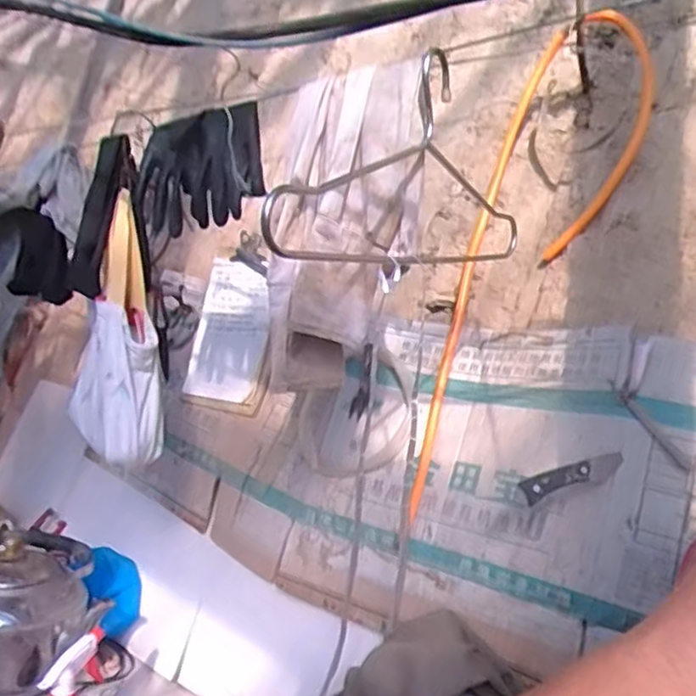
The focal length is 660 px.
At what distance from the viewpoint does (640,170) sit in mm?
914

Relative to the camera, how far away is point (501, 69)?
1145mm

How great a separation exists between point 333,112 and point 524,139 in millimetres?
495

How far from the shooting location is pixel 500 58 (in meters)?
1.16

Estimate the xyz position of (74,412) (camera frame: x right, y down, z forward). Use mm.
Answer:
(-404, 96, 978)

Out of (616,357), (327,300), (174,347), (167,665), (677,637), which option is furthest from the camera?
(174,347)

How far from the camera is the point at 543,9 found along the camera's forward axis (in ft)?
3.69

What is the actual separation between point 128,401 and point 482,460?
47.8 centimetres

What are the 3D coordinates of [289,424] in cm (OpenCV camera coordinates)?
(-9.6, 12.5, 107.5)

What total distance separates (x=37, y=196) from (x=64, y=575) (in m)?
0.58

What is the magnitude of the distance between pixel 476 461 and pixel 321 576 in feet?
0.92

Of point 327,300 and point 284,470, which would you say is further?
point 284,470

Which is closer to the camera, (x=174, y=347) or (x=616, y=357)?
(x=616, y=357)

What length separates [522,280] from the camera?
984mm

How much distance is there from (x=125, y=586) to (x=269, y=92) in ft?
3.35

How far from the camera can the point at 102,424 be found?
918mm

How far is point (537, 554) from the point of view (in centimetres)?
78.2

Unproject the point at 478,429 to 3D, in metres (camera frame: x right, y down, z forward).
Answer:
(0.178, 0.111, 0.906)

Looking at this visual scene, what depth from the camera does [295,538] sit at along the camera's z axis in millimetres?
981

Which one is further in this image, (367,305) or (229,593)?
(229,593)

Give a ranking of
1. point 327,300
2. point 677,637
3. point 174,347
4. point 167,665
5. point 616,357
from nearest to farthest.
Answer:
point 677,637 < point 327,300 < point 616,357 < point 167,665 < point 174,347

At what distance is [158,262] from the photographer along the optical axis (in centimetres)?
149.6

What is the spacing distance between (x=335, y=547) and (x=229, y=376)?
41.3cm
